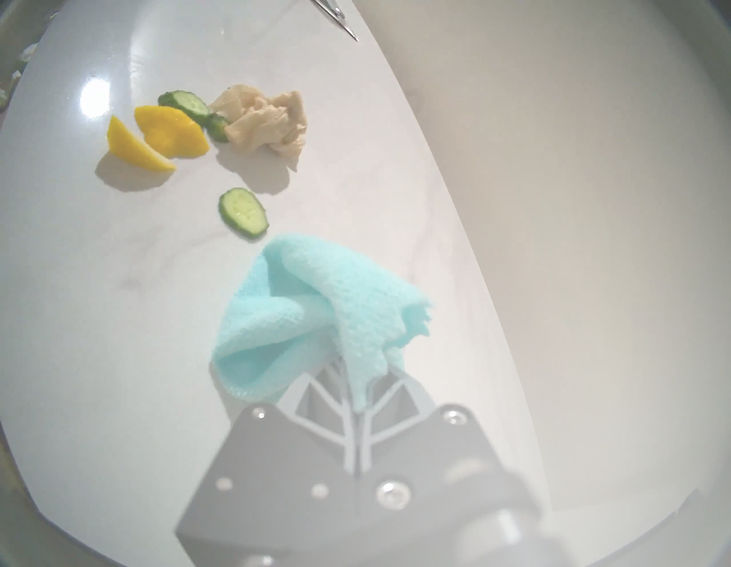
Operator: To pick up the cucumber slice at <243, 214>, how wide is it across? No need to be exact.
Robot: about 31 mm
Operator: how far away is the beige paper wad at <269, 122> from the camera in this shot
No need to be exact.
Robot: about 161 mm
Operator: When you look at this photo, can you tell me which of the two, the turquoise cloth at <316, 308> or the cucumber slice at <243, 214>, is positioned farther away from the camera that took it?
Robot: the cucumber slice
